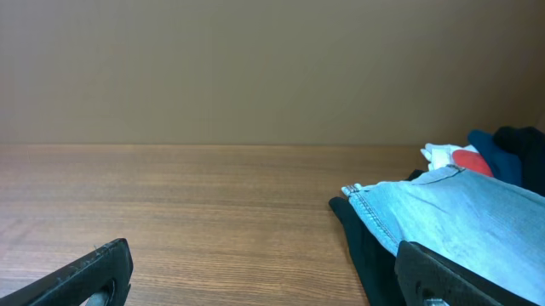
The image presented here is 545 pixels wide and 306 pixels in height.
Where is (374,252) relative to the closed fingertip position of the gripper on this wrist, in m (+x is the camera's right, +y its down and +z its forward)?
(0.120, 0.081, 0.222)

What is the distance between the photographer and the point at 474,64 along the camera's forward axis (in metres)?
0.509

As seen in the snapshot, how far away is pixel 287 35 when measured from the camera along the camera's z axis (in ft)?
1.686

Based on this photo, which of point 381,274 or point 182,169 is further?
point 182,169

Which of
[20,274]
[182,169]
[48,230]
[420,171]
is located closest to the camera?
[20,274]

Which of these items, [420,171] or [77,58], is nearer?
[420,171]

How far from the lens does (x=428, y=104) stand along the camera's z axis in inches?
21.82

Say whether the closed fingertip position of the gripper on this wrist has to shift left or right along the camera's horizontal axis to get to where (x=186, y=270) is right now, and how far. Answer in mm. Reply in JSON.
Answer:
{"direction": "left", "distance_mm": 97}

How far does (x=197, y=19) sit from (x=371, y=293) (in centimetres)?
51.3

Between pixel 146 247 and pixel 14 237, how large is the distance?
19.3cm

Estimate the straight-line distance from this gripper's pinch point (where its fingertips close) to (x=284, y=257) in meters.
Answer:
0.262

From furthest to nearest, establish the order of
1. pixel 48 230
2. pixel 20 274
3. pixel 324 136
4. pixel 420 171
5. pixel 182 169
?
1. pixel 324 136
2. pixel 182 169
3. pixel 420 171
4. pixel 48 230
5. pixel 20 274

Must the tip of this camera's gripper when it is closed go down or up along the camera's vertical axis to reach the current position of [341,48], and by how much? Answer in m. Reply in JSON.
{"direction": "up", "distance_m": 0.230}

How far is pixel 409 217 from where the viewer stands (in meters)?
0.358

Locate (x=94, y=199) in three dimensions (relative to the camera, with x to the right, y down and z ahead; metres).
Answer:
(-0.292, 0.079, 0.457)

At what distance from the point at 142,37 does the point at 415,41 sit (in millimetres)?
516

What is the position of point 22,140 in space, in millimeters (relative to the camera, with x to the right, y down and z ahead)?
(-614, -28, 678)

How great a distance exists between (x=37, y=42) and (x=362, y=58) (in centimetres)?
64.7

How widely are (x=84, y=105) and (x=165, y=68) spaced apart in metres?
0.223

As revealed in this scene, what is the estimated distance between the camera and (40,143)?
0.677 meters

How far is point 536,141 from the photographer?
0.424 meters

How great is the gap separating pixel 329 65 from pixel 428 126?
251 millimetres

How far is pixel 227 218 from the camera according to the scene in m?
0.406

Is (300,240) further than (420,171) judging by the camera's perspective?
No

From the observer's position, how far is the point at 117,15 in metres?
0.517

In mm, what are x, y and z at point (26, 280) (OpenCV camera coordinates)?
(-278, 148, 314)

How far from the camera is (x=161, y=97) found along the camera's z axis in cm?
59.4
